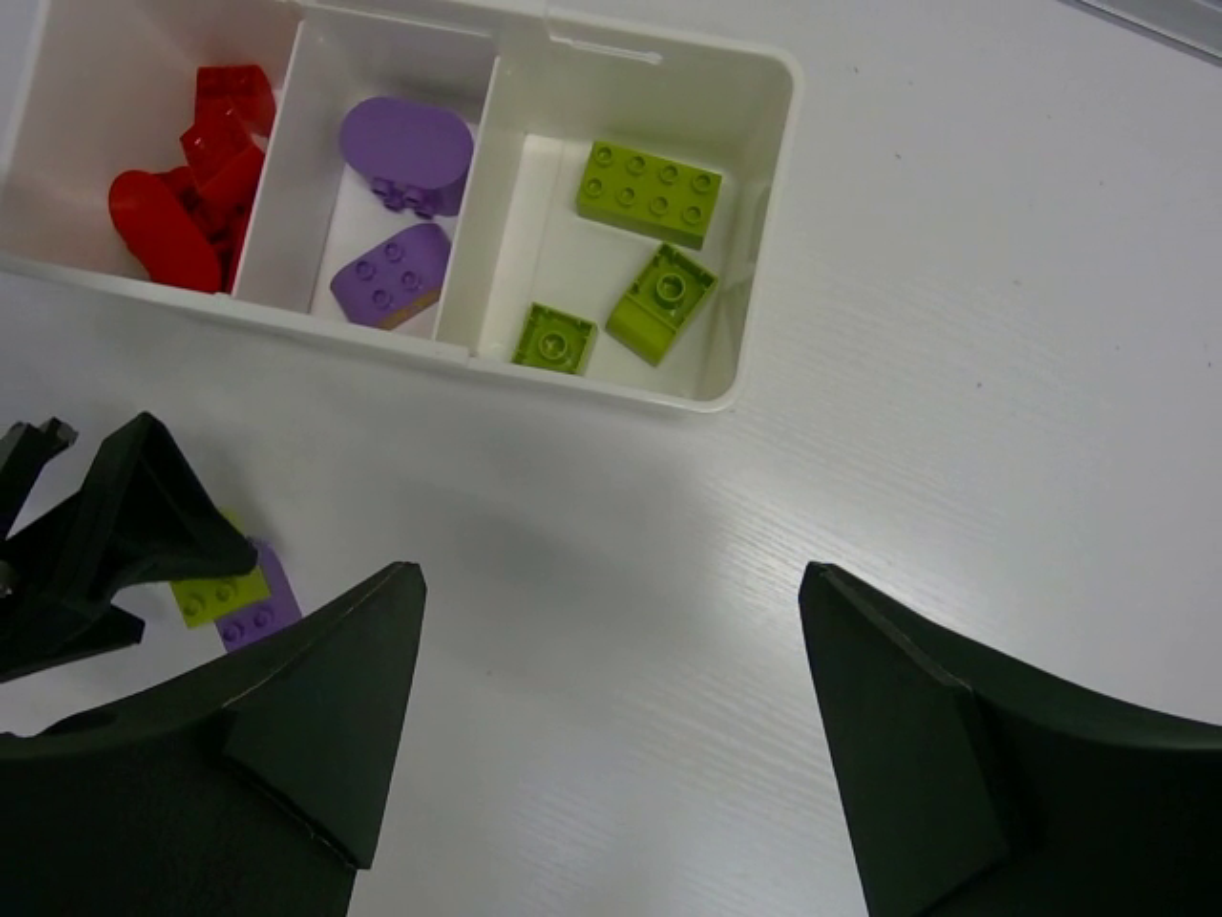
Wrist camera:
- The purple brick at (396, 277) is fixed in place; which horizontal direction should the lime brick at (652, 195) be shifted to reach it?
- left
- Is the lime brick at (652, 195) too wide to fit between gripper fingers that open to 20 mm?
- yep
